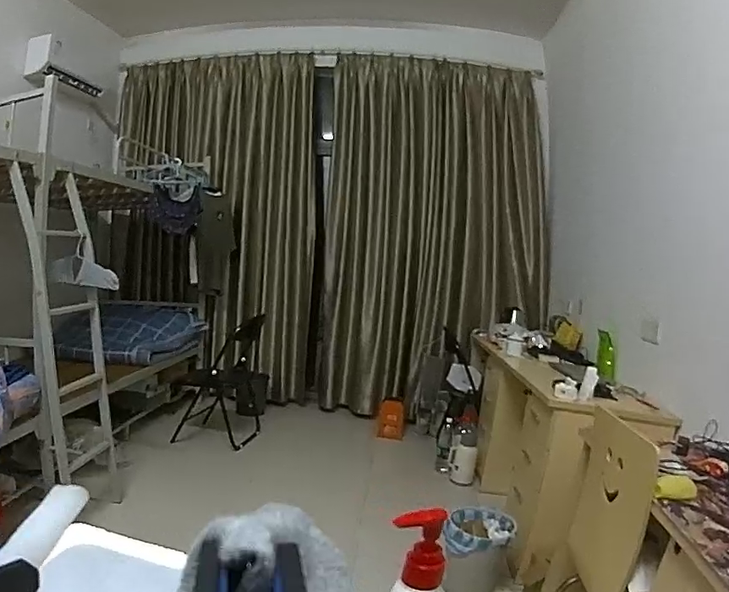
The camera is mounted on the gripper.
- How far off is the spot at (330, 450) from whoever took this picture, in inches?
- 118.5 inches or so.
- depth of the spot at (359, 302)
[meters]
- It's about 3.797 meters away.
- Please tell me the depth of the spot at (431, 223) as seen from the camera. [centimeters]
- Somewhere near 376.1 centimeters.
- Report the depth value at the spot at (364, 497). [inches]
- It's about 94.6 inches away.
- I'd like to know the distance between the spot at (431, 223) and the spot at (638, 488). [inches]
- Somewhere around 116.8 inches.
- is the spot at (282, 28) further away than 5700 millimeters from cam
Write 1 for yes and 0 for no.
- 0
